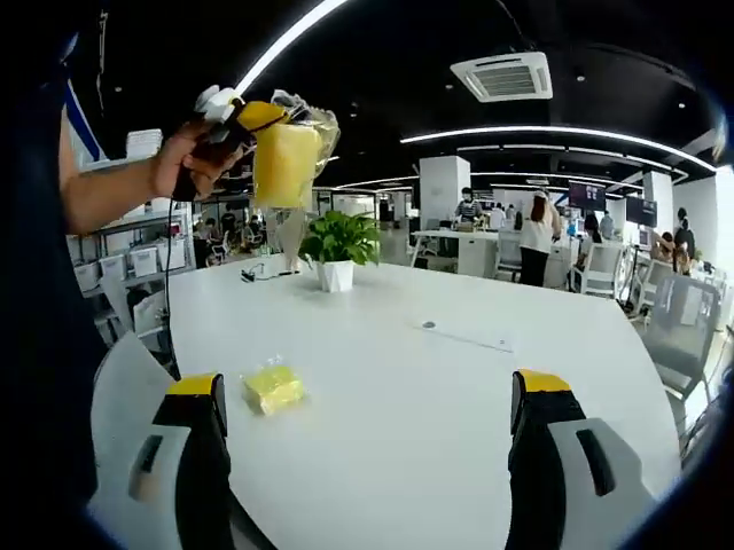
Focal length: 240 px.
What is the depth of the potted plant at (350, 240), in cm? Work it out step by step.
True size ≈ 27.6 cm
Edges: (317, 264), (375, 224)
Size in pixels = √((375 - 317)² + (264 - 224)²) = 70 px
Distance from the camera = focal length · true size / size in pixels = 240 · 27.6 / 70 = 94.6 cm
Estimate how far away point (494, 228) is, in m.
4.925
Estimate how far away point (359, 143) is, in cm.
468.6
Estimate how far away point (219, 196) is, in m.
5.299
